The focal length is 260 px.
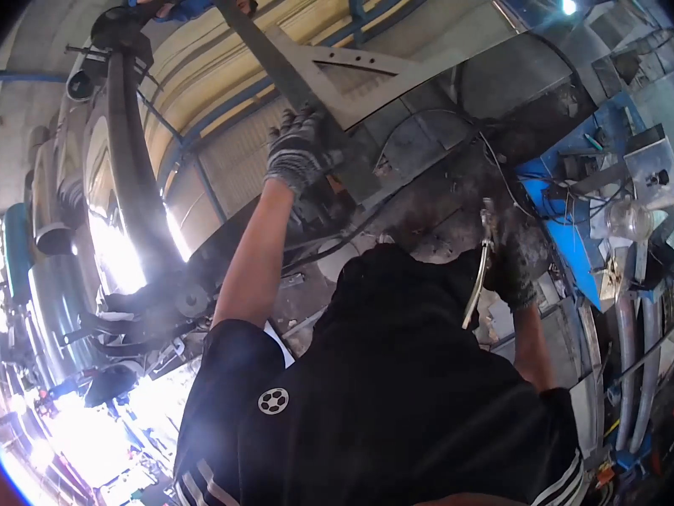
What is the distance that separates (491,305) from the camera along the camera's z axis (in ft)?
4.070

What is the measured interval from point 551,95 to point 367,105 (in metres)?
1.319

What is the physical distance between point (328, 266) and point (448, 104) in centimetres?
113.7

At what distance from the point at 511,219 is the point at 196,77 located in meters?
2.745

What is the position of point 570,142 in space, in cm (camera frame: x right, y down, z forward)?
(83.7, -39.0, 57.0)

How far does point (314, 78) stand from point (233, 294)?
446 mm

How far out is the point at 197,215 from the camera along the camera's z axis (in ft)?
4.110

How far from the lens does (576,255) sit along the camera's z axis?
2.440 feet

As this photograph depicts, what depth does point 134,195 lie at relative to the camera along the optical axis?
58.5cm

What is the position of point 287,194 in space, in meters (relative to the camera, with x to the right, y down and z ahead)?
(-0.076, -0.088, 0.382)

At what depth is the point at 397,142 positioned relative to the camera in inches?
48.56

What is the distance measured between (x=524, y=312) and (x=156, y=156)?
1.449 meters

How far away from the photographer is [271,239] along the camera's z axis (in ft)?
1.215

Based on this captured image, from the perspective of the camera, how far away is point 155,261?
51.5 cm

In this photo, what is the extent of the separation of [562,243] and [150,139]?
78.62 inches

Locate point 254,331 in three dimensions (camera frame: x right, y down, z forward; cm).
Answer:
(-10.7, 10.1, 31.2)

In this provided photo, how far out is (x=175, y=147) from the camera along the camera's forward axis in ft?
3.490

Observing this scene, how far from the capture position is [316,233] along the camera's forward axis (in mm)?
1478
